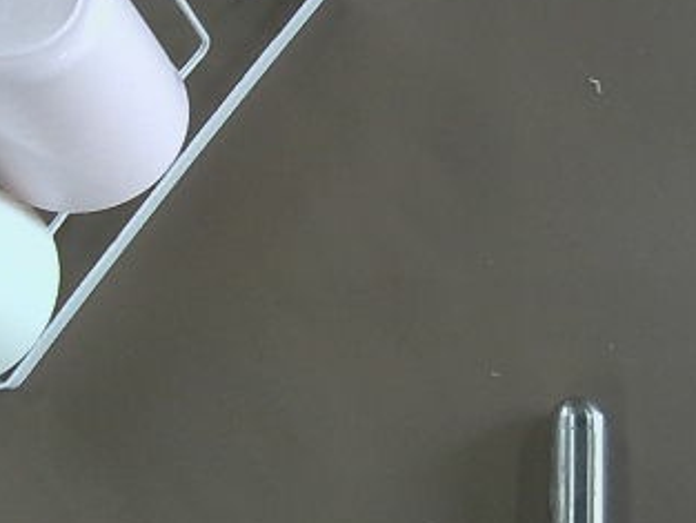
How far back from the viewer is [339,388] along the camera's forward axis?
0.443m

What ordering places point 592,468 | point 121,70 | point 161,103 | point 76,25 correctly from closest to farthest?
point 76,25
point 121,70
point 161,103
point 592,468

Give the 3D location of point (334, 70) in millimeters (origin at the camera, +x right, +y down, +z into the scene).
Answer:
(-6, -86, 463)

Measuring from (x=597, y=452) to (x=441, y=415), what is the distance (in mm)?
66

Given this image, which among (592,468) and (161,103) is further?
(592,468)

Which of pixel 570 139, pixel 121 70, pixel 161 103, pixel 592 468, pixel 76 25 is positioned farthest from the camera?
pixel 570 139

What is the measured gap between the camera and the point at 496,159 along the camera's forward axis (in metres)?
0.455

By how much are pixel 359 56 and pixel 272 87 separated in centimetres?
4.1

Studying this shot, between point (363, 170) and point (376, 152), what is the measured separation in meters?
0.010

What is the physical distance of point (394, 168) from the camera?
45.6 centimetres

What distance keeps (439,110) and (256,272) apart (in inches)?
4.26

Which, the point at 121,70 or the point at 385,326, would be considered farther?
the point at 385,326

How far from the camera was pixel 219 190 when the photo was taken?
1.499 feet

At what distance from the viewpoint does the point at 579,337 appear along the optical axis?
44.3 centimetres

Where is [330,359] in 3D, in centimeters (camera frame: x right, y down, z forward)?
(-0.7, 4.2, 44.5)

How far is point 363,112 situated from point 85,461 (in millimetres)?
190

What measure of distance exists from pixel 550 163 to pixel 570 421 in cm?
11.3

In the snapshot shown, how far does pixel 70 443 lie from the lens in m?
0.444

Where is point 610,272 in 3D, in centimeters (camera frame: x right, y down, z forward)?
(11.5, 0.5, 44.7)

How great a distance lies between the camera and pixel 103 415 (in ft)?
1.460

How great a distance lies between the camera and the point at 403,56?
46.3cm

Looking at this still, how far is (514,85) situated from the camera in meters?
0.459

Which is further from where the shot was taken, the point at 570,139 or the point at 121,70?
the point at 570,139
